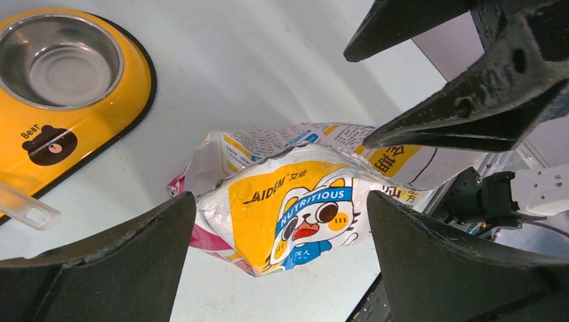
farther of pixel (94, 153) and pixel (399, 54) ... Pixel (399, 54).
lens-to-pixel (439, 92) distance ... 13.0 cm.
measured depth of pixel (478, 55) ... 66.1 cm.
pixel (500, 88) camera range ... 9.9 cm.
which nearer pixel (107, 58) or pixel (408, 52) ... Pixel (107, 58).
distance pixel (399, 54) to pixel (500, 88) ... 61.0 cm.
